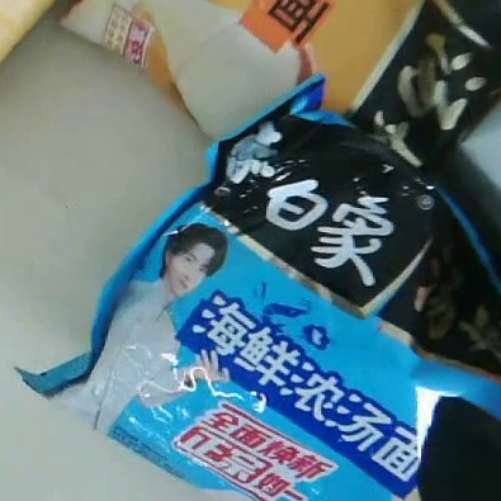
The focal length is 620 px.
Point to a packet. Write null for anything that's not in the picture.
x=289, y=363
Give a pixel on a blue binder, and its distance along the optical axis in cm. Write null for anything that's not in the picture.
null
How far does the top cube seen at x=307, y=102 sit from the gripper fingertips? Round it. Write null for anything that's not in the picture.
null
